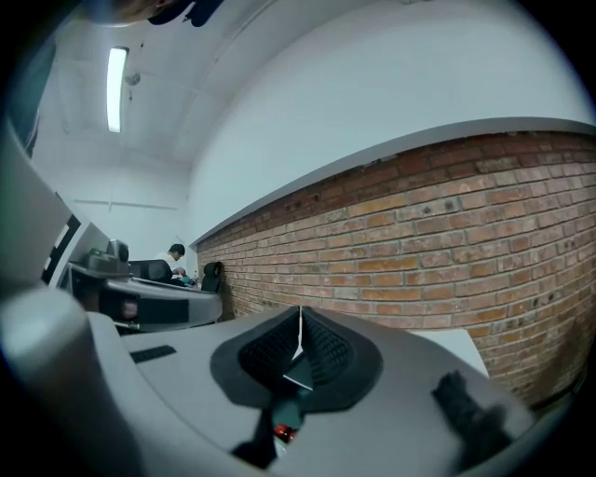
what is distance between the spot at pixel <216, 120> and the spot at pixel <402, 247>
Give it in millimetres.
2732 millimeters
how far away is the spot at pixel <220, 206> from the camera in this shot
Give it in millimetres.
1117 millimeters
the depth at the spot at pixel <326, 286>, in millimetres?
645 millimeters
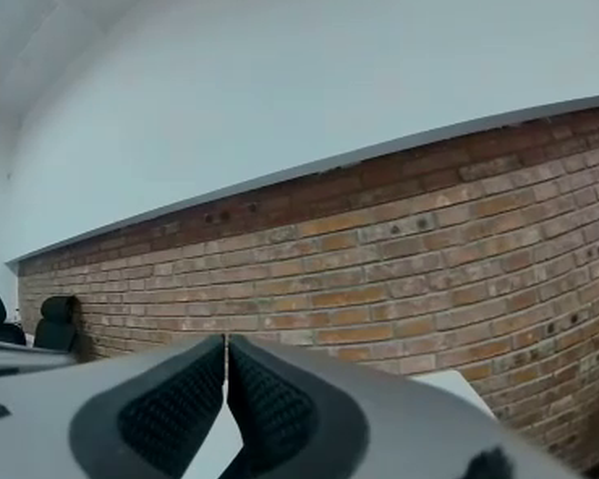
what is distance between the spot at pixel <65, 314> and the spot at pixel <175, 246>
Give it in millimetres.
857 millimeters
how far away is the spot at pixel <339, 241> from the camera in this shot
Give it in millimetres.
812 millimeters
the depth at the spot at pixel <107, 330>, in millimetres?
997 millimeters
